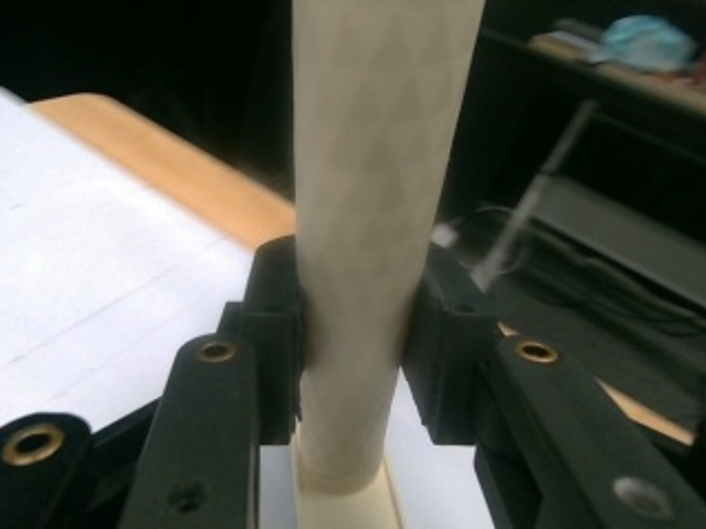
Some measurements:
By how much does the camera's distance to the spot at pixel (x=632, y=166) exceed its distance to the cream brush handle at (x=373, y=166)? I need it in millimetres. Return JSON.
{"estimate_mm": 1256}
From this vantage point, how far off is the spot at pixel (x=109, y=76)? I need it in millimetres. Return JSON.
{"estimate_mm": 1135}
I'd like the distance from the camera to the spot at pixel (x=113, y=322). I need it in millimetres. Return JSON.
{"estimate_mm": 253}
